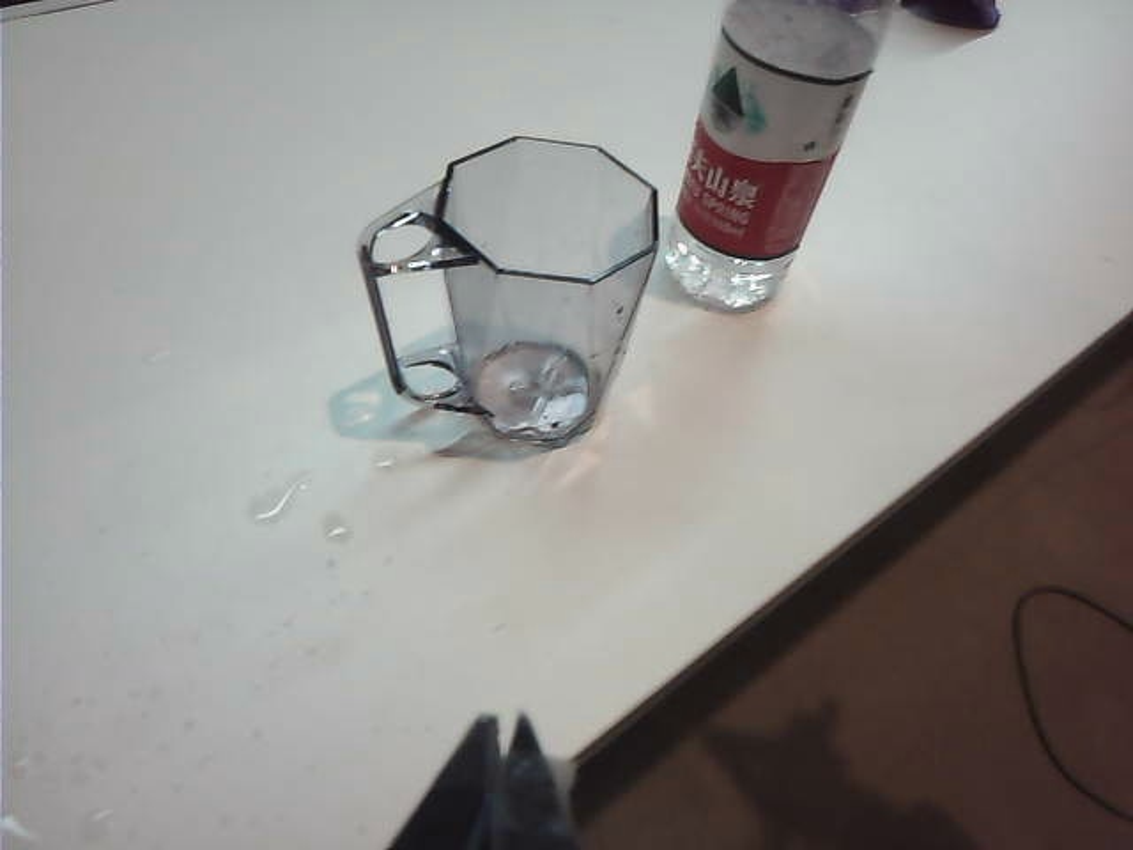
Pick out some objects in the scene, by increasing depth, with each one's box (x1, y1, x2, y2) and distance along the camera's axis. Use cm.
1. plastic water bottle: [664, 0, 894, 312]; 30.7 cm
2. clear plastic mug: [358, 136, 659, 444]; 33.6 cm

